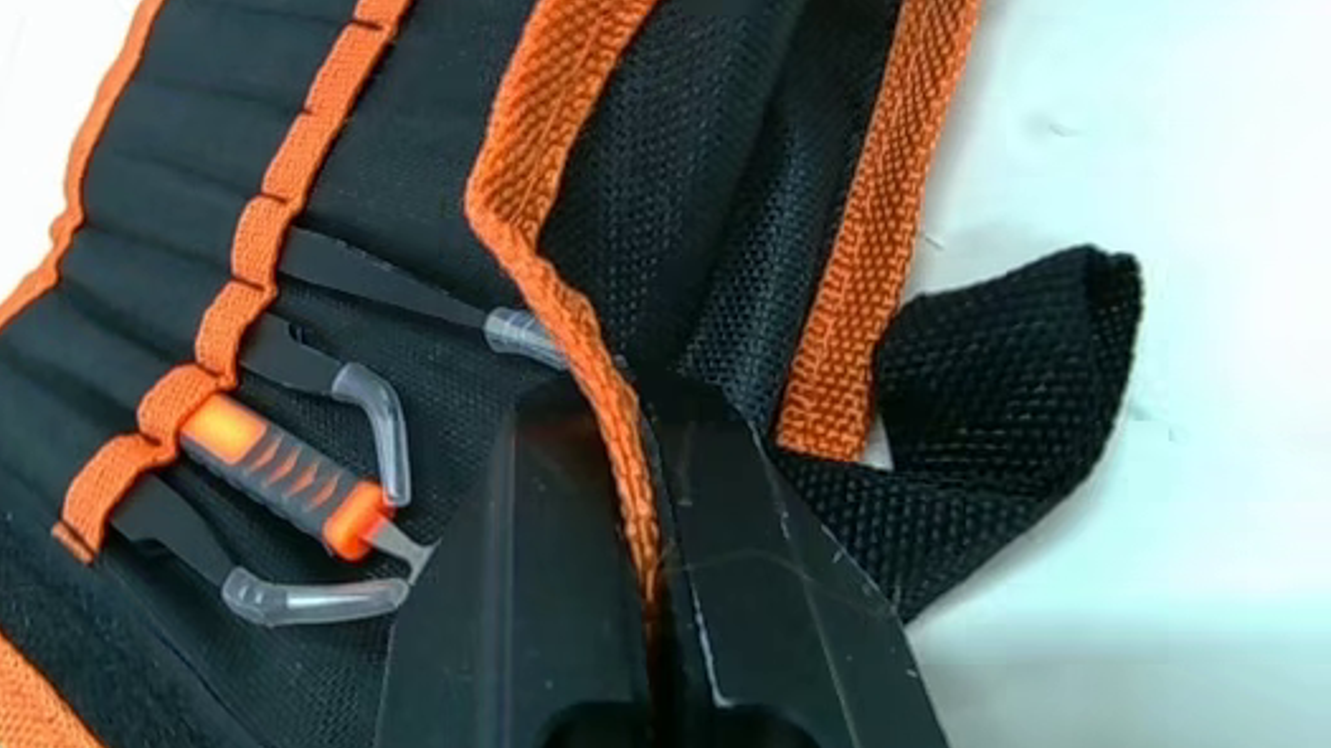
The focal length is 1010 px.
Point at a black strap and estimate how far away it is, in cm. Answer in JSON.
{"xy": [1002, 376], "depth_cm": 9.4}
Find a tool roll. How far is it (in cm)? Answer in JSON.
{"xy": [579, 19], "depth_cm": 9.7}
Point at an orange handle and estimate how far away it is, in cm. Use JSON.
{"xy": [247, 450], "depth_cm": 14.4}
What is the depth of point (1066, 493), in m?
0.09
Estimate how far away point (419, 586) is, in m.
0.07
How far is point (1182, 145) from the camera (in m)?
0.11
